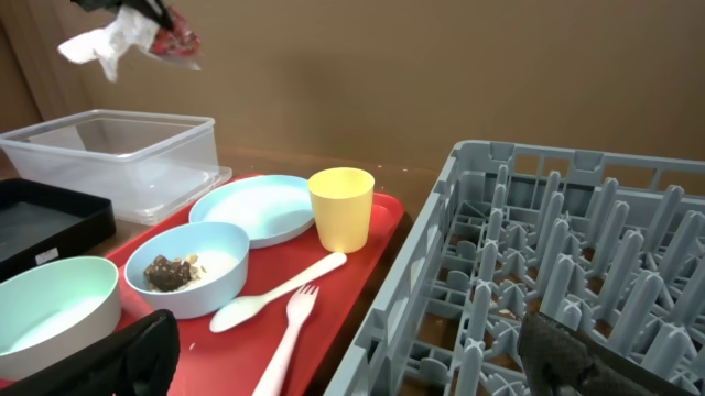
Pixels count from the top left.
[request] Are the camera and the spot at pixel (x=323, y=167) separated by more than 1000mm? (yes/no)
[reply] No.
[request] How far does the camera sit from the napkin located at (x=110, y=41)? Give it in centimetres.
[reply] Roughly 40.9cm from the viewpoint.
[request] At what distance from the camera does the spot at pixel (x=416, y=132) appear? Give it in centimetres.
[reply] I'd estimate 61.5cm.
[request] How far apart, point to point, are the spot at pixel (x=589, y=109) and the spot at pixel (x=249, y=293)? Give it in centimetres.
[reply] 51.7cm
